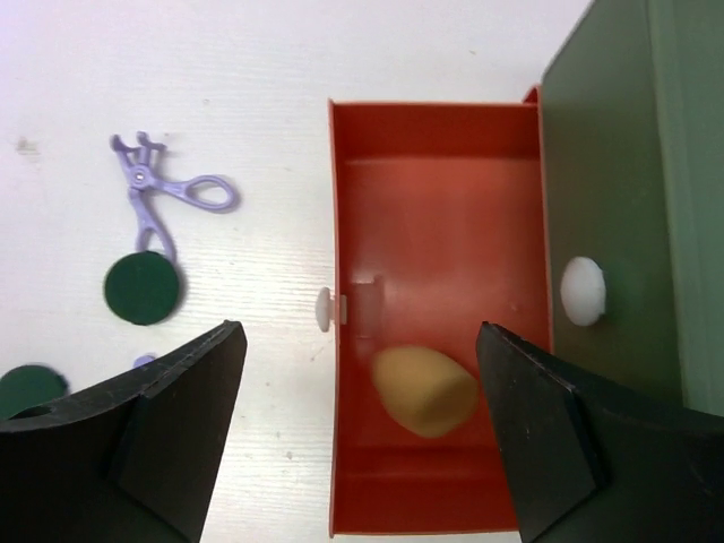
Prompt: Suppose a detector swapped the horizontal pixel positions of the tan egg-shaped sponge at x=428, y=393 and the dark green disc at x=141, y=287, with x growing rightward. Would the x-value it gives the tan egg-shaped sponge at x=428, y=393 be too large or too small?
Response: Too small.

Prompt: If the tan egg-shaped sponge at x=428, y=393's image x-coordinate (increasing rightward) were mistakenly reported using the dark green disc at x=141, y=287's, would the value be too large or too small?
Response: Too small.

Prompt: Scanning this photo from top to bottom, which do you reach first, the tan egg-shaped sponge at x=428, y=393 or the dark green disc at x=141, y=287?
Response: The dark green disc.

